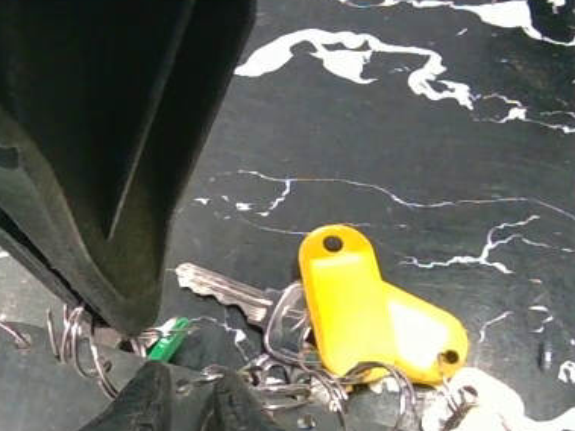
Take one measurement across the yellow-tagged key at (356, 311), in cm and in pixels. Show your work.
Physical size ≈ 5.0 cm
Edges: (299, 260), (437, 383)
Size in the image = √((437 − 299)² + (383 − 260)²) = 185 px
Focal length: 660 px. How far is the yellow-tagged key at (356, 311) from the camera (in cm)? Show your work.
Distance = focal length × physical size / size in the image = 660 × 5.0 / 185 = 17.8 cm
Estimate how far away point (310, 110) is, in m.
0.23
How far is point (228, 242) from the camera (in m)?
0.21
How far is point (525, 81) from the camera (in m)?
0.22
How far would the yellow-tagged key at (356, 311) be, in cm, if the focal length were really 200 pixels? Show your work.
Distance = focal length × physical size / size in the image = 200 × 5.0 / 185 = 5.4 cm
